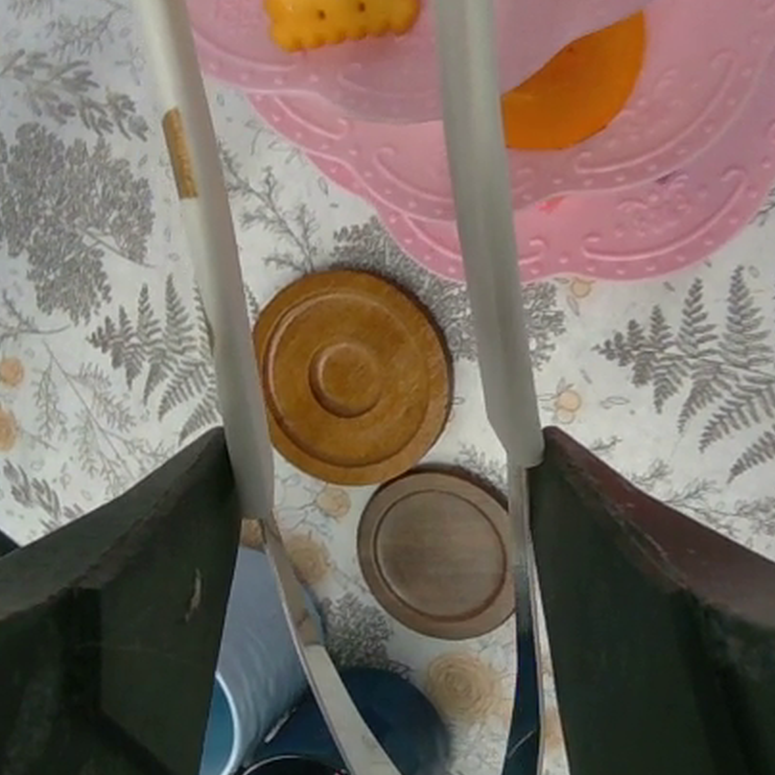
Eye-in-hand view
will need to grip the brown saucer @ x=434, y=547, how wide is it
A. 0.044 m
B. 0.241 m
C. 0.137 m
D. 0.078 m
D
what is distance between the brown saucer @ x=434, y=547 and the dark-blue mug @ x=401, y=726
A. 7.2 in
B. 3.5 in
B
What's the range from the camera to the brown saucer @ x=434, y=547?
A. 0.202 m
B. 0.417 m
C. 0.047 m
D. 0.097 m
B
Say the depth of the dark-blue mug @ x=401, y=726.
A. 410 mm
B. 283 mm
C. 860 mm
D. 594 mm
A
